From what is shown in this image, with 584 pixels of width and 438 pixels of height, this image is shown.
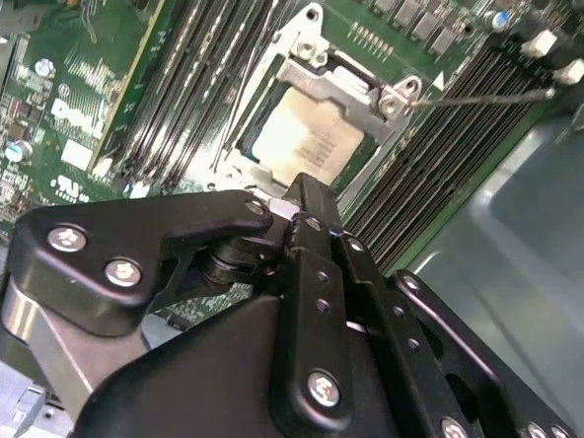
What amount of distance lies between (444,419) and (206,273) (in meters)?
0.067

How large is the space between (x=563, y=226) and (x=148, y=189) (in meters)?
0.184

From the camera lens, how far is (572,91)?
0.608 ft

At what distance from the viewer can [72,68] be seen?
17.8cm

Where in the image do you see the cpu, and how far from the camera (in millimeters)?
[309, 132], 187 millimeters

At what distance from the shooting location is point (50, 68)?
177 millimetres

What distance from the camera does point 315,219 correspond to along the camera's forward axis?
0.133m

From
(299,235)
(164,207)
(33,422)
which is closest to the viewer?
(164,207)

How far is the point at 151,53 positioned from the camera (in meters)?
0.158

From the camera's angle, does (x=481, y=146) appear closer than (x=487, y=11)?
No

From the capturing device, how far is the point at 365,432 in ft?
0.218

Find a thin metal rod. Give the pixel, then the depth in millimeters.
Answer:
(481,98), 186 millimeters

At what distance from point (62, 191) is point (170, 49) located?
98 millimetres

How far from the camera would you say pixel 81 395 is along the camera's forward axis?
0.196ft

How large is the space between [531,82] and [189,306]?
219 millimetres

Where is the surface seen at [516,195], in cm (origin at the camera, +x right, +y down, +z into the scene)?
(10.9, -1.1, 19.0)

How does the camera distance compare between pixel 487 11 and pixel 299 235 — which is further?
pixel 487 11

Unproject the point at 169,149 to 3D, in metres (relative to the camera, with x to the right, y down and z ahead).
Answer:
(-0.062, -0.035, 0.194)

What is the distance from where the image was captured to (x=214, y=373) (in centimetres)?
6.4
